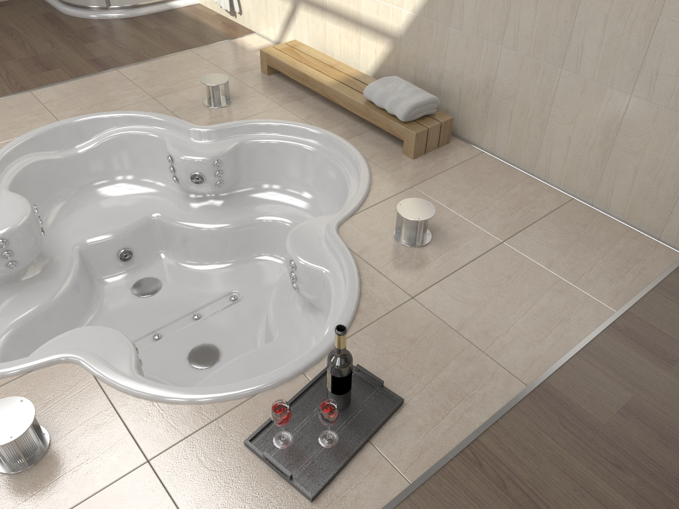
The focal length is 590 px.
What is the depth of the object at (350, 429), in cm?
165.6
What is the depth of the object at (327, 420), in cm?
157.1
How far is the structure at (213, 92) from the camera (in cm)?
316.7
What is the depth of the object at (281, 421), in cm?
156.6
